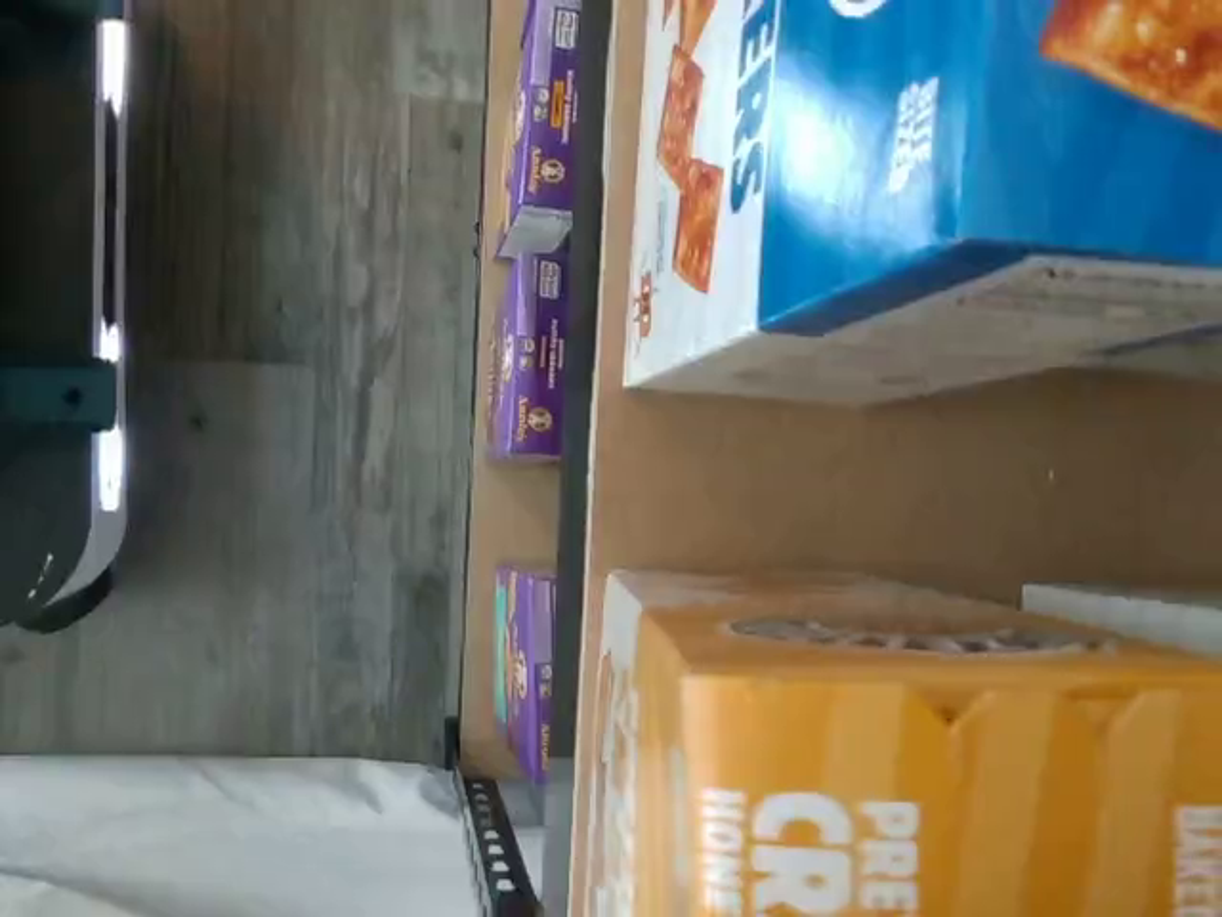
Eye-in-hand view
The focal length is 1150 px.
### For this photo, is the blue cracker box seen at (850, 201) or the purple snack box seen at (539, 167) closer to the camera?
blue cracker box

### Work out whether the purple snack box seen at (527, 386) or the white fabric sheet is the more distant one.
white fabric sheet

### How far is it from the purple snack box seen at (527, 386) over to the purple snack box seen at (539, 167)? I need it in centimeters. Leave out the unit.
15.0

